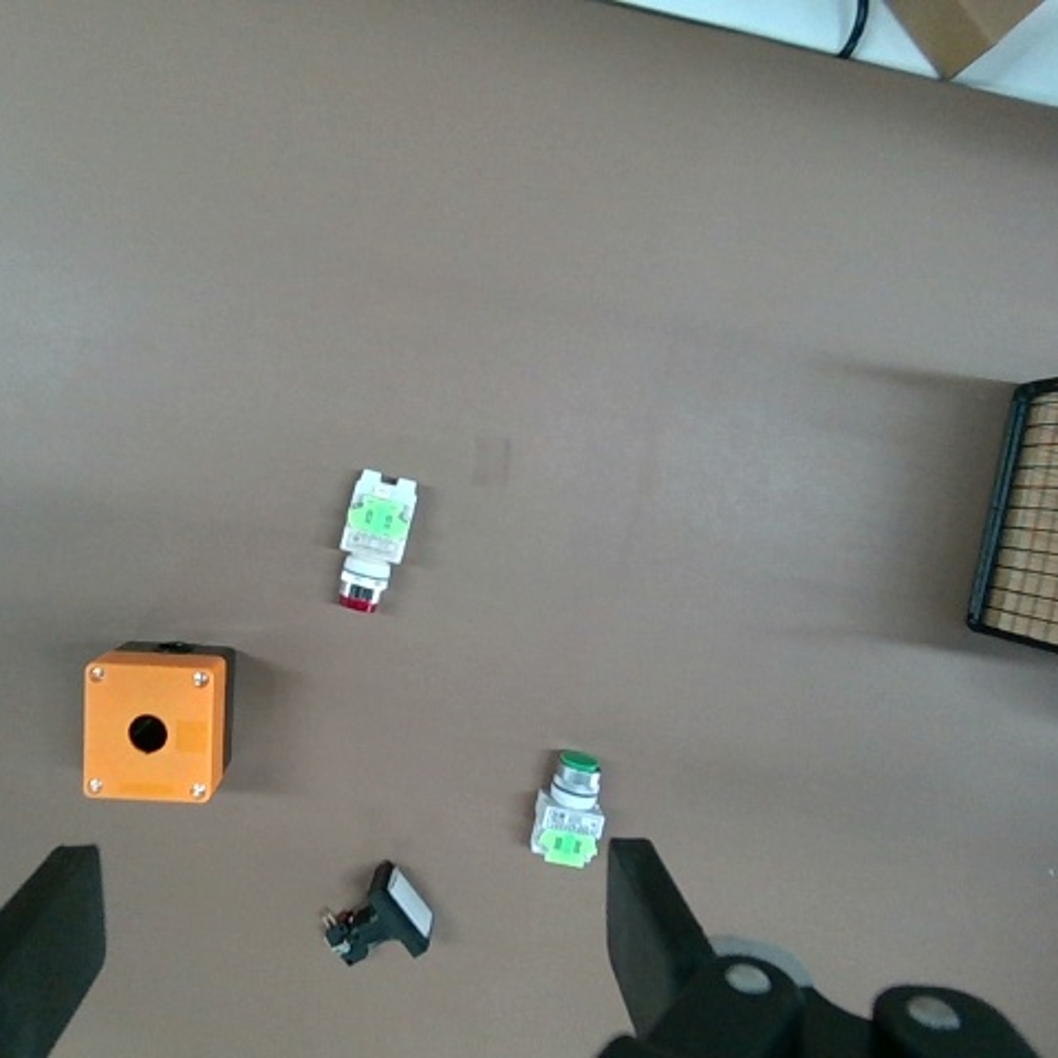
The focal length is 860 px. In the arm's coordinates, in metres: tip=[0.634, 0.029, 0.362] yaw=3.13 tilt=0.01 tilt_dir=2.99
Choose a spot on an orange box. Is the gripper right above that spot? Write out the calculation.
Orange box: at (155, 695)
Where the gripper would land: (394, 585)
Offset right in the image ≈ -0.132 m
Offset up in the image ≈ -0.050 m
Image right, in the arm's axes = (cos(yaw), sin(yaw)) = (cos(3.13), sin(3.13)) = (-1.000, 0.012)
Image up, in the arm's axes = (-sin(yaw), cos(yaw)) = (-0.012, -1.000)
Move = offset right * image right + offset up * image up = -0.132 * (-1.000, 0.012) + (-0.050) * (-0.012, -1.000) = (0.133, 0.048) m
Target = tip + move = (0.634, 0.029) + (0.133, 0.048) = (0.767, 0.077) m
Length of the move = sqrt(0.133^2 + 0.048^2) = 0.141 m
Lined up (within 0.02 m)? 0.141 >= 0.02, so no
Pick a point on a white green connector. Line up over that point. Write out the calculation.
White green connector: at (567, 836)
Where the gripper would land: (394, 585)
Offset right in the image ≈ 0.103 m
Offset up in the image ≈ -0.153 m
Image right, in the arm's axes = (cos(yaw), sin(yaw)) = (cos(3.13), sin(3.13)) = (-1.000, 0.012)
Image up, in the arm's axes = (-sin(yaw), cos(yaw)) = (-0.012, -1.000)
Move = offset right * image right + offset up * image up = 0.103 * (-1.000, 0.012) + (-0.153) * (-0.012, -1.000) = (-0.101, 0.154) m
Target = tip + move = (0.634, 0.029) + (-0.101, 0.154) = (0.533, 0.183) m
Length of the move = sqrt((-0.101)^2 + 0.154^2) = 0.184 m
Already lined up (within 0.02 m)? 0.184 >= 0.02, so no
